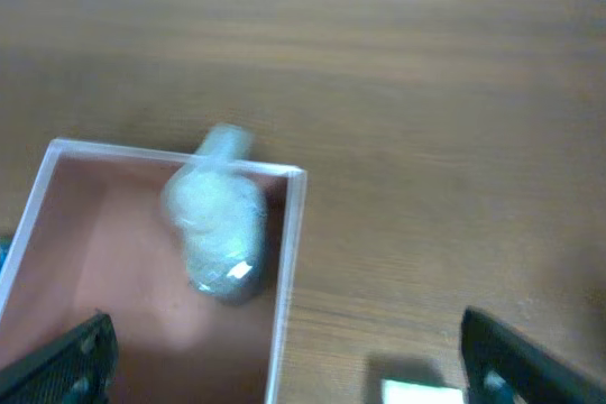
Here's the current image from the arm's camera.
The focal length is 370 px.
How far should the hand move laterally to line up with the bottle at pixel [213, 200] (cm)? Use signs: + is right.

-3.4

The bottle at pixel [213, 200] — how far ahead of the fingertips along the approach axis (cm)?

11.2

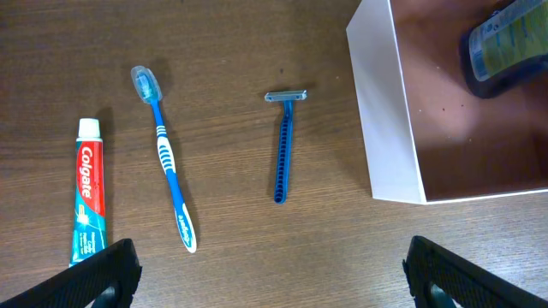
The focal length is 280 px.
How far should the hand move laterally to line up with the bottle at pixel [503, 48] (cm)? Use signs: + is right.

+21.4

The bottle at pixel [503, 48] — how far ahead of the fingertips along the approach axis (cm)?

20.5

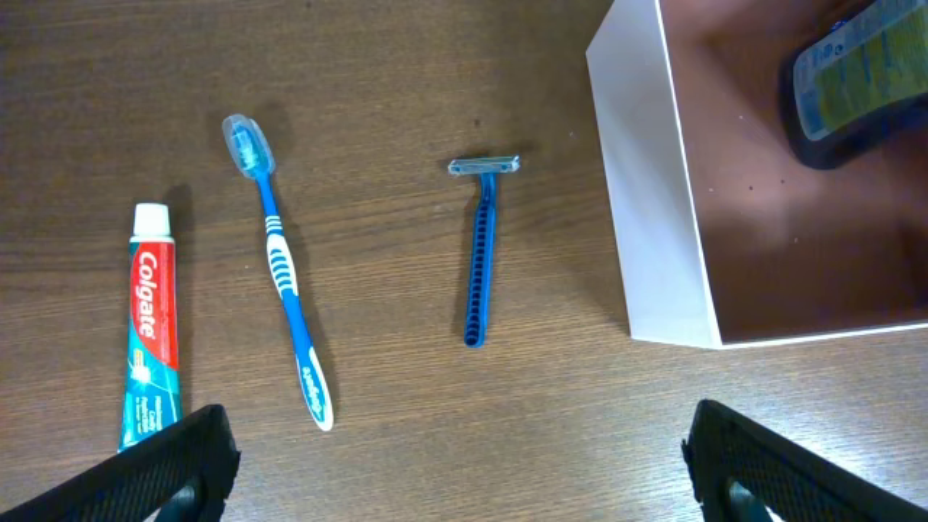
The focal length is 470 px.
How far should the hand move laterally to line up with the bottle at pixel [851, 79] (cm)? Positive means right.

+21.4

The bottle at pixel [851, 79] — how far ahead of the fingertips along the approach axis (cm)?

20.5

